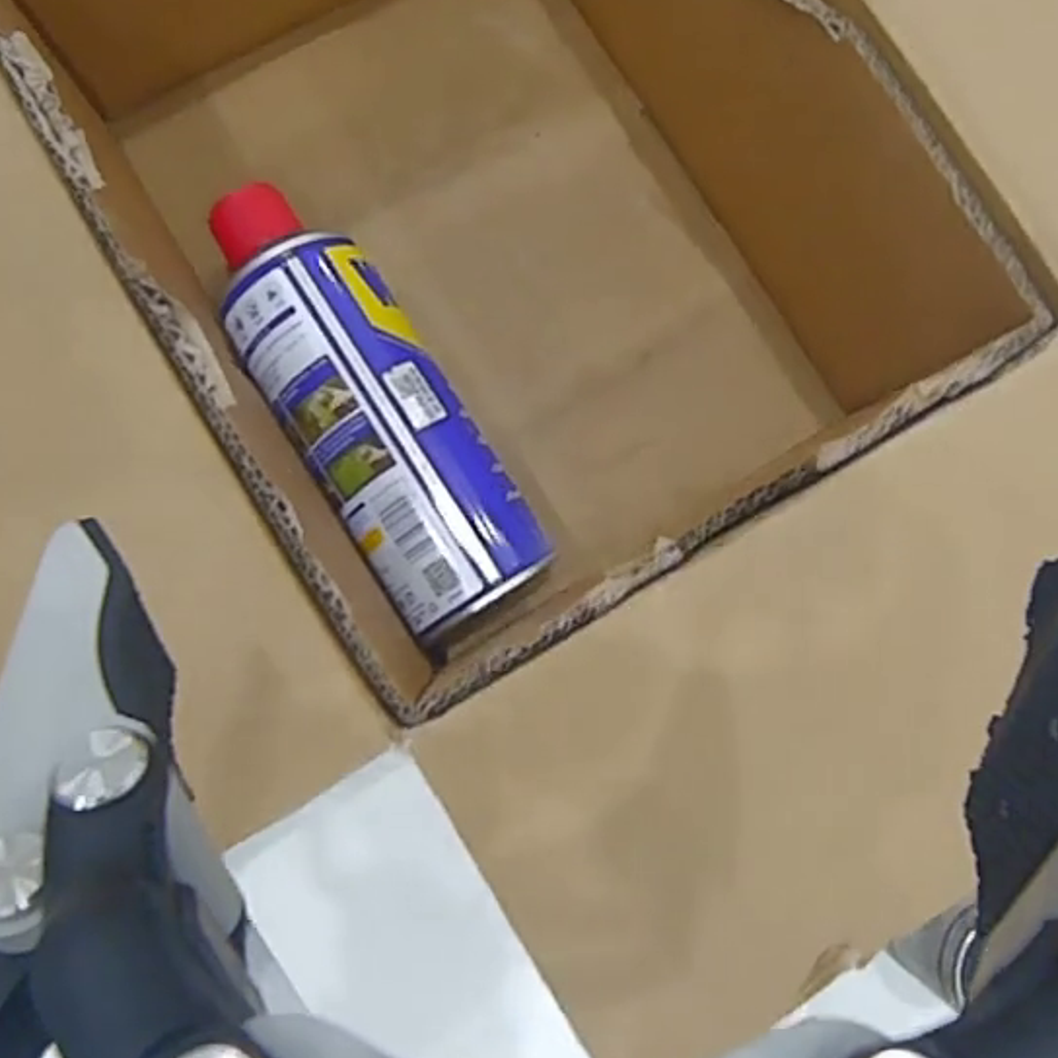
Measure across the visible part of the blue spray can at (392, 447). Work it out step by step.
Physical size ≈ 19.5 cm
Edge pixels: (231, 193), (493, 605)
Apparent size = √((493 - 231)² + (605 - 193)²) = 488 px
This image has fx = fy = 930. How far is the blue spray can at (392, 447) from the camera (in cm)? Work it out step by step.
Distance = focal length × physical size / apparent size = 930 × 19.5 / 488 = 37.2 cm
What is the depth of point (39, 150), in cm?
25.3
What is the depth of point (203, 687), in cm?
23.6
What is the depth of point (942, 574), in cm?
26.8
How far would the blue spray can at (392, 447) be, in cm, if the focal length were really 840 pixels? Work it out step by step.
Distance = focal length × physical size / apparent size = 840 × 19.5 / 488 = 33.6 cm
